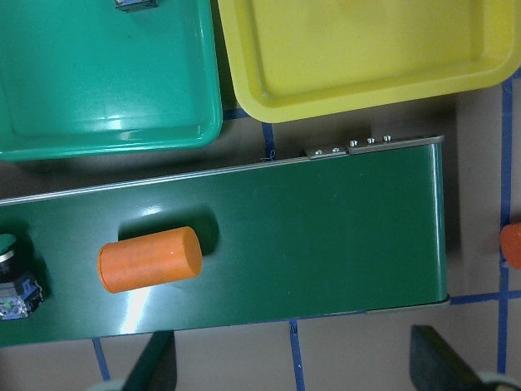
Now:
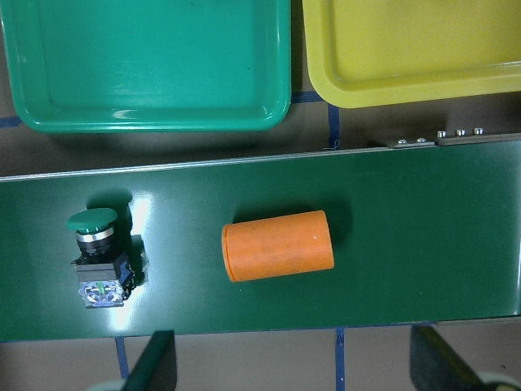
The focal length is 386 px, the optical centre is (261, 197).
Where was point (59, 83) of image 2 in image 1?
[18, 115]
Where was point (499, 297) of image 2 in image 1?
[419, 287]
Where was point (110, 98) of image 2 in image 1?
[64, 125]
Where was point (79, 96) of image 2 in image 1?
[37, 125]
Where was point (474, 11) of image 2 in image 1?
[386, 24]
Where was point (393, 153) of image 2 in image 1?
[309, 164]
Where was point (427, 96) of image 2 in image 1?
[344, 108]
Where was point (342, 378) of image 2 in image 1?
[300, 365]
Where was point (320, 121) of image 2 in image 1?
[255, 135]
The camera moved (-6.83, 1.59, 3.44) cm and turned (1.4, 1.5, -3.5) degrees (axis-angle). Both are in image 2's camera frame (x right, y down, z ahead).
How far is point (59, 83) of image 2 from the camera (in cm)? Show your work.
In image 1: (18, 115)
Lens distortion: small
Corrected for the turn = (18, 115) rotated by (-1.4, -1.5, 3.5) degrees = (10, 108)
Shift in x = 10 − 59 = -49 px
Pixels from centre = 10 − 261 = -251 px
Depth = (focal length × move right − pixels from centre × move ahead) ÷ shift = (386 × (-6.83) − (-251) × 3.44) ÷ (-49) = (-2636.38 − (-863.44)) ÷ (-49) = -1772.94 ÷ (-49) = 36.2 cm
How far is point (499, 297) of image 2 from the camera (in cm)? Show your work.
In image 1: (419, 287)
Lens distortion: small
Corrected for the turn = (419, 287) rotated by (-1.4, -1.5, 3.5) degrees = (402, 305)
Shift in x = 402 − 499 = -97 px
Pixels from centre = 402 − 261 = 141 px
Depth = (focal length × move right − pixels from centre × move ahead) ÷ shift = (386 × (-6.83) − 141 × 3.44) ÷ (-97) = (-2636.38 − 485.04) ÷ (-97) = -3121.42 ÷ (-97) = 32.2 cm
